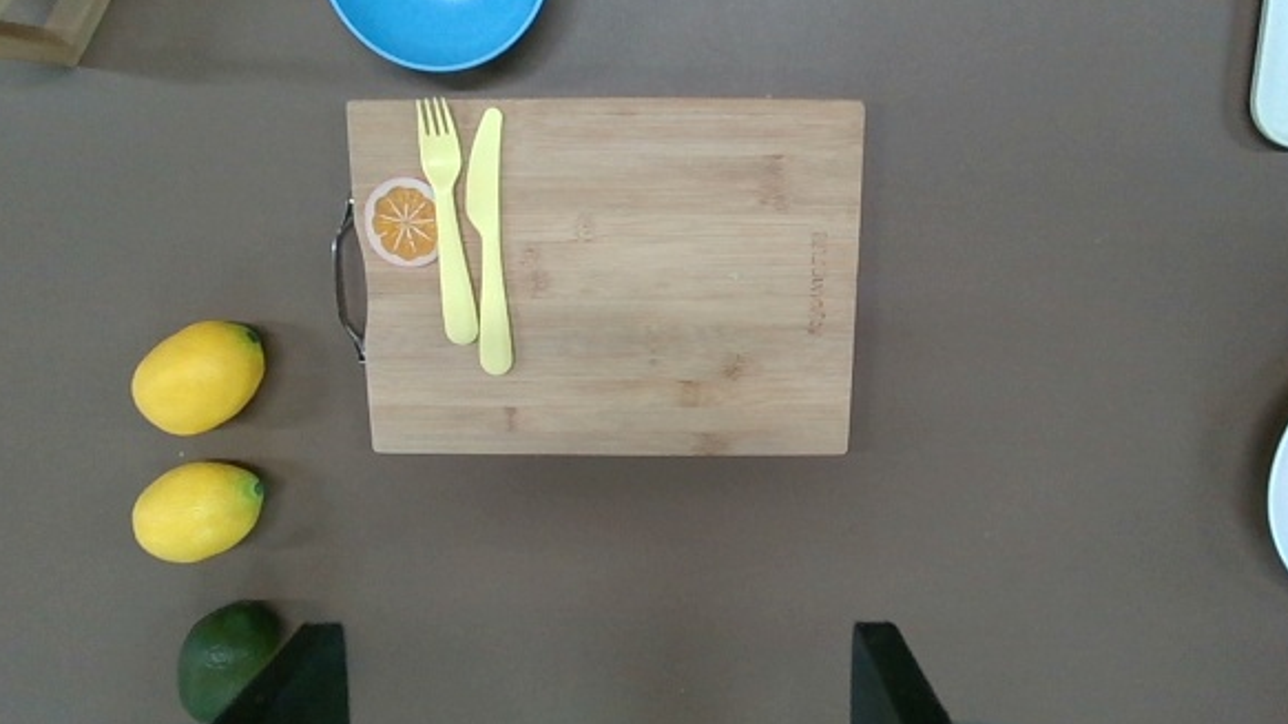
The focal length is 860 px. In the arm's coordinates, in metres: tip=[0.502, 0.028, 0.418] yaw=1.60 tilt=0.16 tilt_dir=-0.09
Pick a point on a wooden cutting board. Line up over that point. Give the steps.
Wooden cutting board: pixel (649, 286)
Where the gripper would land: (651, 257)
Error right in the picture: about -0.002 m
Error up in the picture: about -0.019 m
Picture right, in the arm's axes = (cos(yaw), sin(yaw)) = (cos(1.60), sin(1.60)) = (-0.029, 1.000)
Picture up, in the arm's axes = (-sin(yaw), cos(yaw)) = (-1.000, -0.029)
Move = error right * picture right + error up * picture up = -0.002 * (-0.029, 1.000) + (-0.019) * (-1.000, -0.029) = (0.019, -0.001) m
New position = tip + move = (0.502, 0.028) + (0.019, -0.001) = (0.521, 0.027) m
Length of the move = sqrt(0.019^2 + (-0.001)^2) = 0.019 m
Already lined up (within 0.02 m)? 0.019 < 0.02, so yes
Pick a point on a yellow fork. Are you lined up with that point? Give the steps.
Yellow fork: pixel (445, 231)
Where the gripper would land: (651, 257)
Error right in the picture: about -0.130 m
Error up in the picture: about 0.021 m
Picture right, in the arm's axes = (cos(yaw), sin(yaw)) = (cos(1.60), sin(1.60)) = (-0.029, 1.000)
Picture up, in the arm's axes = (-sin(yaw), cos(yaw)) = (-1.000, -0.029)
Move = error right * picture right + error up * picture up = -0.130 * (-0.029, 1.000) + 0.021 * (-1.000, -0.029) = (-0.017, -0.131) m
New position = tip + move = (0.502, 0.028) + (-0.017, -0.131) = (0.485, -0.103) m
Length of the move = sqrt((-0.017)^2 + (-0.131)^2) = 0.132 m
Lined up (within 0.02 m)? 0.132 >= 0.02, so no
